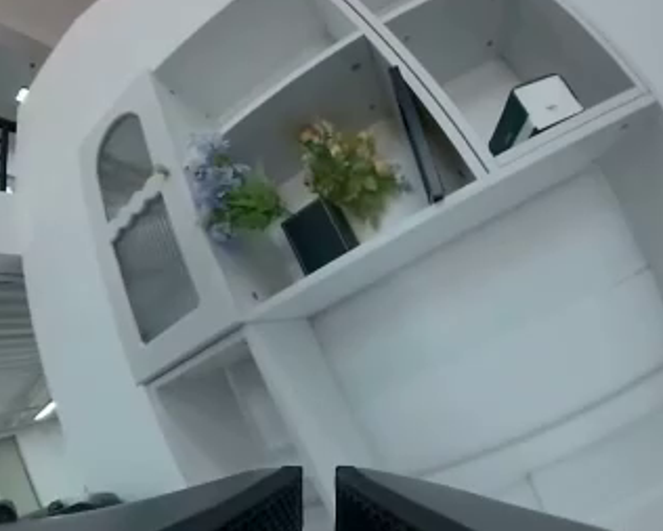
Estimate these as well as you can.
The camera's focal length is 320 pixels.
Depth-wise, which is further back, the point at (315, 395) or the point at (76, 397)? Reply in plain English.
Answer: It's the point at (76, 397).
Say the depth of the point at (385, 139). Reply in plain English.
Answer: It's roughly 69.5 cm from the lens.
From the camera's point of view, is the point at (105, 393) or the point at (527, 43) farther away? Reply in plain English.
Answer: The point at (105, 393) is the farther one.
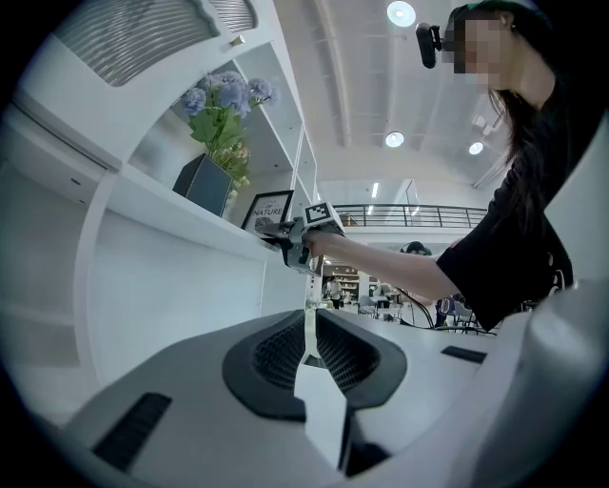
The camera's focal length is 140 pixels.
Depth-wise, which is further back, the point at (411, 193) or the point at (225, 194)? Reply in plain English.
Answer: It's the point at (411, 193).
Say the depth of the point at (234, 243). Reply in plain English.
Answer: It's roughly 34.2 cm from the lens.
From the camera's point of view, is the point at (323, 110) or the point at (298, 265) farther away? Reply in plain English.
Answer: The point at (323, 110) is the farther one.
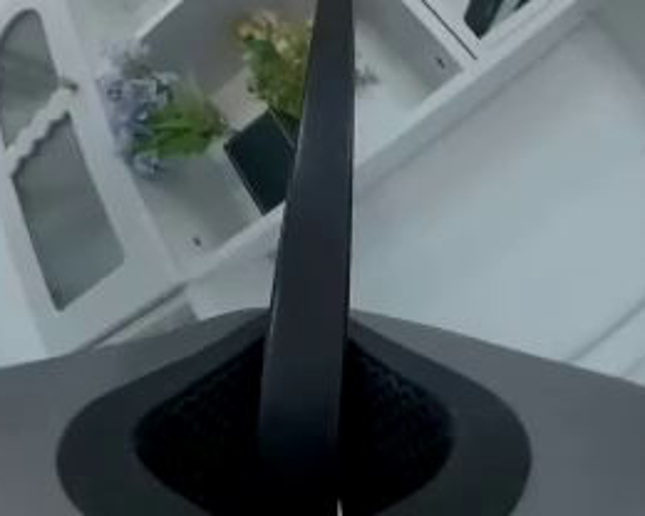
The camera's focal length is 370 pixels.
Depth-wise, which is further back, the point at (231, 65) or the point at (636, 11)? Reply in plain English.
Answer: It's the point at (231, 65).
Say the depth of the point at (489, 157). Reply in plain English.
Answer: It's roughly 56.1 cm from the lens.
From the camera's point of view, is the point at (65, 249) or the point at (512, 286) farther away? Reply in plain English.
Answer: The point at (512, 286) is the farther one.
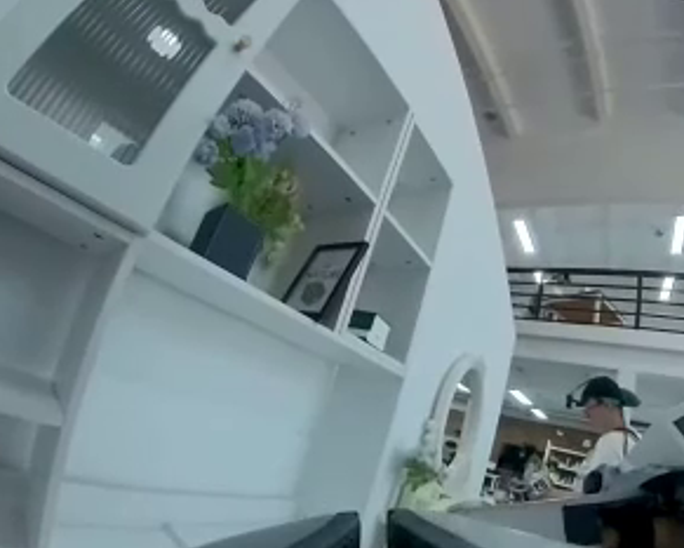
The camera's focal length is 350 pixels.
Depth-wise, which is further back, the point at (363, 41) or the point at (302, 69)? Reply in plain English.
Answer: It's the point at (302, 69).
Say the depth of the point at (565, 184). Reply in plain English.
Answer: It's roughly 479.8 cm from the lens.
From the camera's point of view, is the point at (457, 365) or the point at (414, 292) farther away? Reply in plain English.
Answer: The point at (457, 365) is the farther one.
